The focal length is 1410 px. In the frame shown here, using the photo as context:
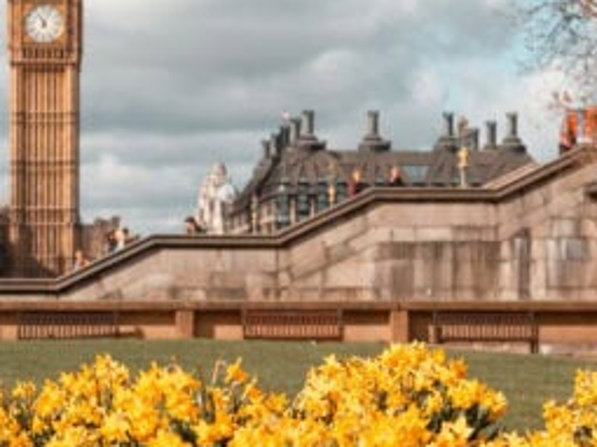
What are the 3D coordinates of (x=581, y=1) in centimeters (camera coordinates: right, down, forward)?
(393, -309, 1968)

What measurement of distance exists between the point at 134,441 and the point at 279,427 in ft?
3.59

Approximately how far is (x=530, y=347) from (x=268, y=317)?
4213mm

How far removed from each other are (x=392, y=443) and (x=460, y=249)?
66.8 feet

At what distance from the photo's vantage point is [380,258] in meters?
24.8

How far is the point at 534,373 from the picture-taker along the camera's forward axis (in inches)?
573

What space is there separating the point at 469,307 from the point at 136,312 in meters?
5.46

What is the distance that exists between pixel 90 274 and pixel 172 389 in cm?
1988

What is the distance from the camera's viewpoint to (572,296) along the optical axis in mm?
24750

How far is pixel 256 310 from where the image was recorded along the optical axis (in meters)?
23.0

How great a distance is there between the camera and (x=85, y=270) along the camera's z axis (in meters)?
25.5

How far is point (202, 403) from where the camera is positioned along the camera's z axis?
6.05 meters

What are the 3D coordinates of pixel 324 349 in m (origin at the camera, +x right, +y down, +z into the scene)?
(0.34, 1.71, 19.04)

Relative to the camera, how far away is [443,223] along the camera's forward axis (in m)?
24.8

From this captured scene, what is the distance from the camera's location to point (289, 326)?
897 inches

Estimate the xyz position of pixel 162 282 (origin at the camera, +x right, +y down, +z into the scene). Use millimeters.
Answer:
(-2417, 1041, 24939)

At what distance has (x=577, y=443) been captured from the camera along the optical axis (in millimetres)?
5317
